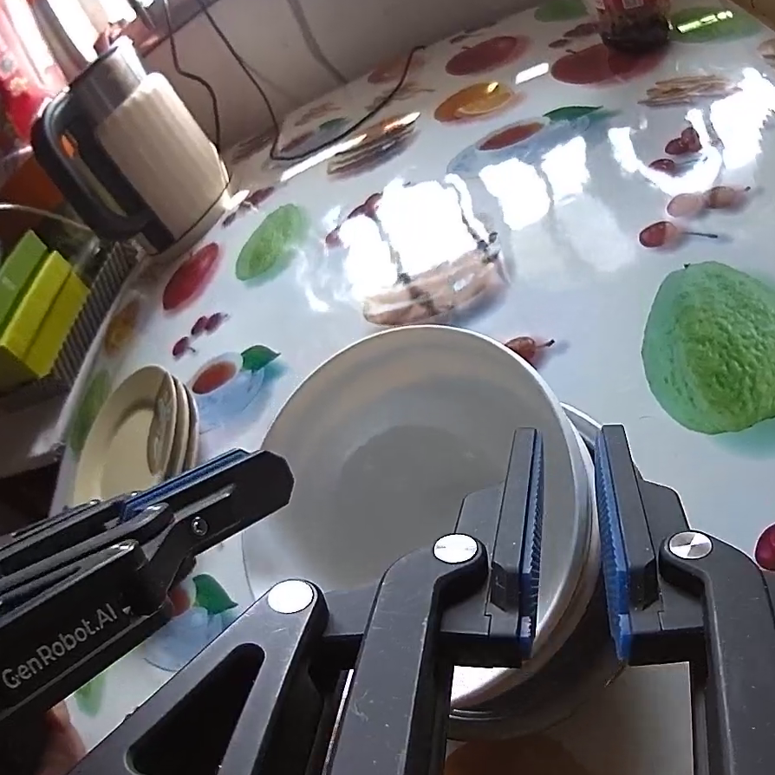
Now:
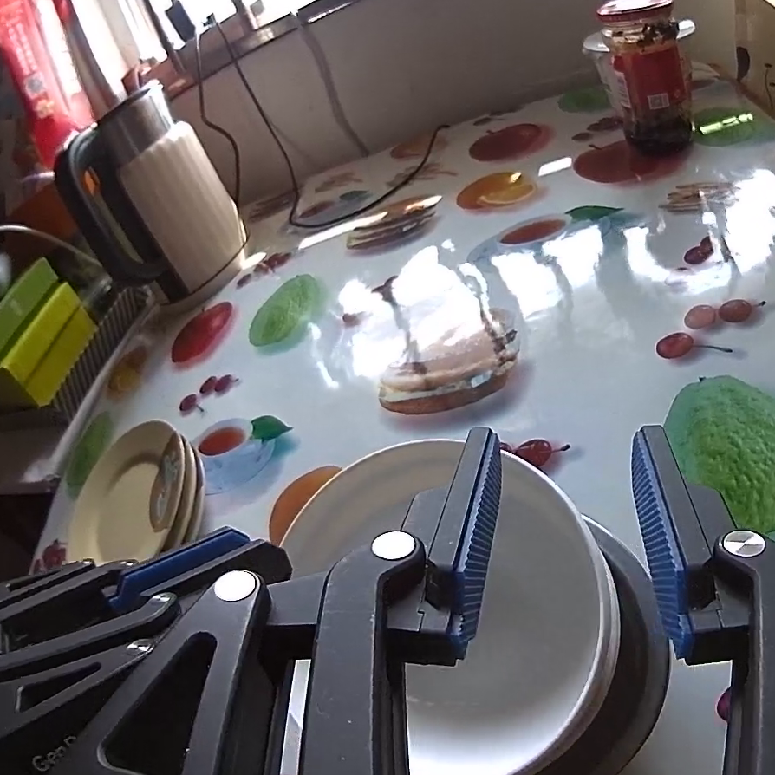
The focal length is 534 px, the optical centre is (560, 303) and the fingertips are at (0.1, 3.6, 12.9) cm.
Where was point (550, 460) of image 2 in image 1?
[536, 356]
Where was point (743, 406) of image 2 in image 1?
[731, 291]
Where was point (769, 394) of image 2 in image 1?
[757, 278]
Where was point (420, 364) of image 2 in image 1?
[403, 275]
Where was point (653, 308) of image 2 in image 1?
[635, 199]
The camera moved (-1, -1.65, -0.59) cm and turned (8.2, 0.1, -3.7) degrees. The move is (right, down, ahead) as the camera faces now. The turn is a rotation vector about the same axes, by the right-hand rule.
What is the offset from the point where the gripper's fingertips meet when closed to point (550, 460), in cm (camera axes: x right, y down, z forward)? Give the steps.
In image 1: (536, 356)
Lens distortion: too large to triangulate
Depth ≈ 25.7 cm
Right of the camera ≈ -0.5 cm
Down from the camera ≈ 7.8 cm
Offset = (right, down, depth) - fingertips = (-0.5, 7.8, 25.7) - (0.1, 3.6, 12.9) = (-0.6, 4.2, 12.8) cm
Would the fingertips close on that exact spot? no
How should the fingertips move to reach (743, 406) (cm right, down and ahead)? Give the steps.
In image 1: (731, 291)
Lens distortion: too large to triangulate
Depth ≈ 25.1 cm
Right of the camera ≈ 9.1 cm
Down from the camera ≈ 5.1 cm
Offset = (right, down, depth) - fingertips = (9.1, 5.1, 25.1) - (0.1, 3.6, 12.9) = (9.0, 1.5, 12.2) cm
Would the fingertips close on that exact spot? no
